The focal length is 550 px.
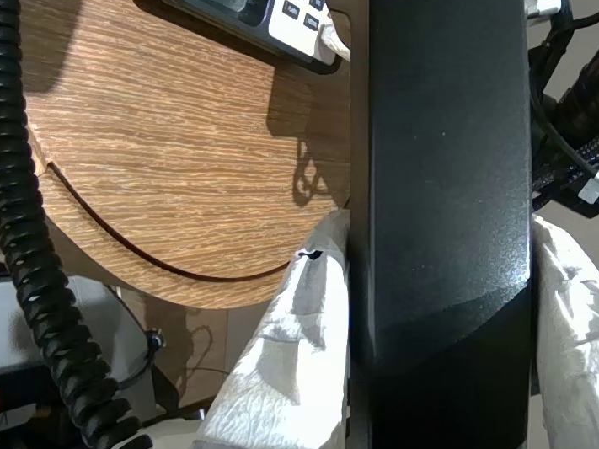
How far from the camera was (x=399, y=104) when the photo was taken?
9.3cm

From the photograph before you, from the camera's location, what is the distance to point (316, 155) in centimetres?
46.6

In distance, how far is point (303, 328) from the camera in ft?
0.26

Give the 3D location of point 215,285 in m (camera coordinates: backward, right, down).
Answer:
(-0.376, -0.054, 0.041)

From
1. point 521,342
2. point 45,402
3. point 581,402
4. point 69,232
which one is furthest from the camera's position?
point 45,402

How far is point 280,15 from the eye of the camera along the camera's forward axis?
33.6 centimetres

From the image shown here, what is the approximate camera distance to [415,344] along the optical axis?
89 mm

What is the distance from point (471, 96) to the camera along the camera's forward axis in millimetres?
93

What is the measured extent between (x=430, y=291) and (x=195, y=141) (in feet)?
0.95

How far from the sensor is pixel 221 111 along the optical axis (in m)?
0.37

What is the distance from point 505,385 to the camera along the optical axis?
0.288 feet

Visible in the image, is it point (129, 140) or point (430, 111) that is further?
point (129, 140)

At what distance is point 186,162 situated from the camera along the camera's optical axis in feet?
1.18

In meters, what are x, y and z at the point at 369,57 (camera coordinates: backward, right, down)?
(-0.094, 0.012, -0.028)

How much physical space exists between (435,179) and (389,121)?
0.01 m

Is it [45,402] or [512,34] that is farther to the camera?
[45,402]

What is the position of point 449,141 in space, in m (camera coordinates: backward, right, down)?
(-0.092, 0.026, -0.014)

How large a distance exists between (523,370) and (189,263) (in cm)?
29.5

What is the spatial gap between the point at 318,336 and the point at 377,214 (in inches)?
0.97

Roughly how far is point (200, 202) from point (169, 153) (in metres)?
0.04

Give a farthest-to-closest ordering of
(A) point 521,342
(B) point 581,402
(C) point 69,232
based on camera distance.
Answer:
(C) point 69,232
(A) point 521,342
(B) point 581,402

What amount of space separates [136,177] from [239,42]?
0.366 ft

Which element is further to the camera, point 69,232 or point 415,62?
point 69,232
